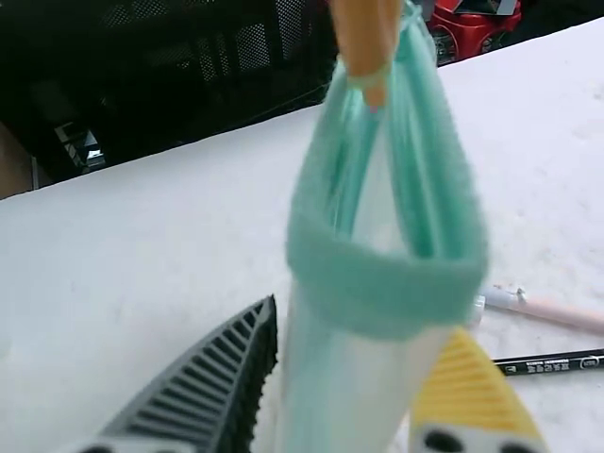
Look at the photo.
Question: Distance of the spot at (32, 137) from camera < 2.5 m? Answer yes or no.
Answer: Yes.

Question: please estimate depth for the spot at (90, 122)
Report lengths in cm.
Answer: Approx. 59.6 cm.

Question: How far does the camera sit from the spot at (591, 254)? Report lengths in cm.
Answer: Approx. 30.9 cm.

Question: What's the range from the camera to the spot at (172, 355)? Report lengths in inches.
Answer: Approx. 11.2 in.

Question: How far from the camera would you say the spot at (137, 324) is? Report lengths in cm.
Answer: Approx. 30.8 cm.

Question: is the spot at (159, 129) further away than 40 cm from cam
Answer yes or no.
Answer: Yes.

